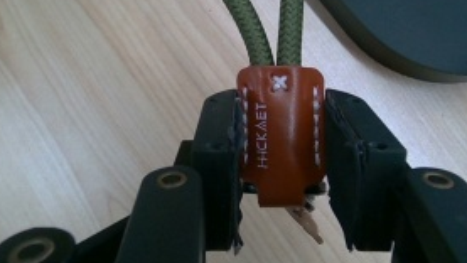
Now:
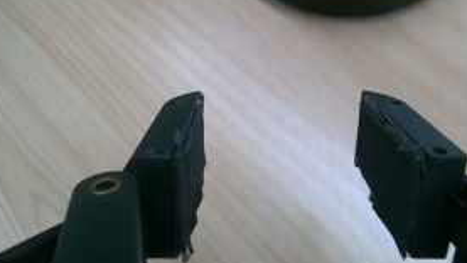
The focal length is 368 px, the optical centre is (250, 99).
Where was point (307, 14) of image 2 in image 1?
[378, 63]
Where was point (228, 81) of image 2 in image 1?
hidden
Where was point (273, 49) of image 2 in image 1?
hidden
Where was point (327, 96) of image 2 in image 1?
hidden
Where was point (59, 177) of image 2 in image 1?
[129, 183]
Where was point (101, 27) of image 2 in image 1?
[170, 33]
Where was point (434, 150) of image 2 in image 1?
on the gripper
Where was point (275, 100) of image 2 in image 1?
hidden
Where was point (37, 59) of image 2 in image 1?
[106, 57]
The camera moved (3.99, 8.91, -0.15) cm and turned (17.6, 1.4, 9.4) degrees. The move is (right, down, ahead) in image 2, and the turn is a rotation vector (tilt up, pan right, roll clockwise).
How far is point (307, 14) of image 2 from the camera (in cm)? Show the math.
In image 1: (378, 63)
Lens distortion: small
With the camera's turn undone = (378, 63) rotated by (-17.6, -1.4, -9.4) degrees = (371, 157)
Shift in y = 157 − 14 = 143 px
Pixels from centre = 157 − 99 = 58 px
Depth = (focal length × move down − pixels from centre × move ahead) ÷ shift = (368 × 8.91 − 58 × (-0.15)) ÷ 143 = (3278.88 − (-8.7)) ÷ 143 = 3287.58 ÷ 143 = 23.0 cm
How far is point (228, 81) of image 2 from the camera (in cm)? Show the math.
In image 1: hidden, so can't triangulate
Depth ≈ 21.6 cm
